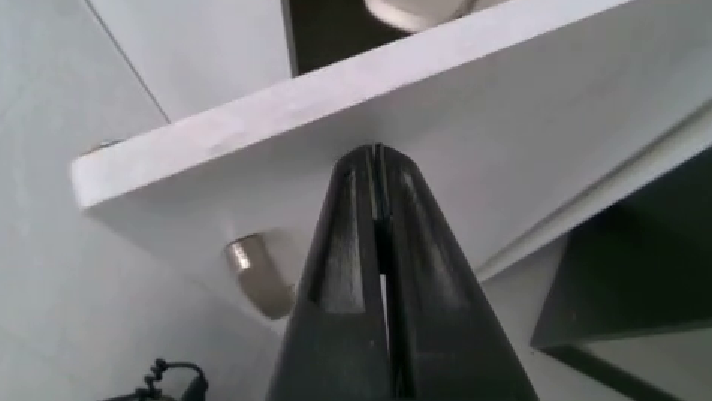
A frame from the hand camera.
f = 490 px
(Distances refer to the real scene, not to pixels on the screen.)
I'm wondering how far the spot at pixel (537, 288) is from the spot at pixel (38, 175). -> Looks like 1.015 meters.
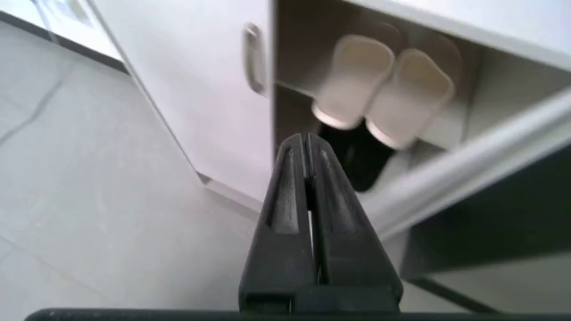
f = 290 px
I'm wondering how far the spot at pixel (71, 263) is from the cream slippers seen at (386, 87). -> Looks like 1.124 meters.
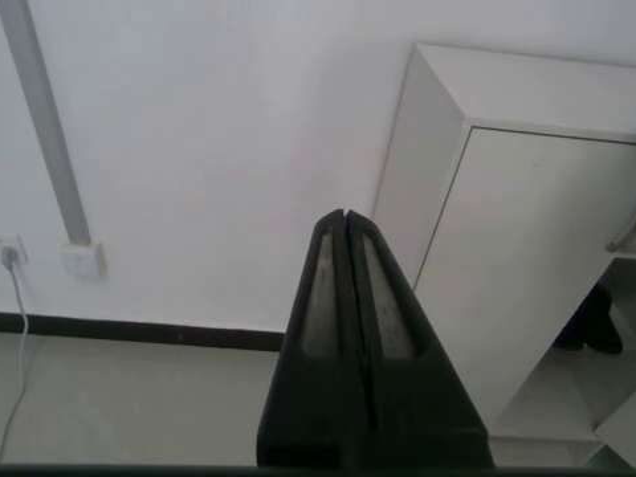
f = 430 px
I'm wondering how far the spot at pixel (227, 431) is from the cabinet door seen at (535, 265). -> Looks like 0.666 meters.
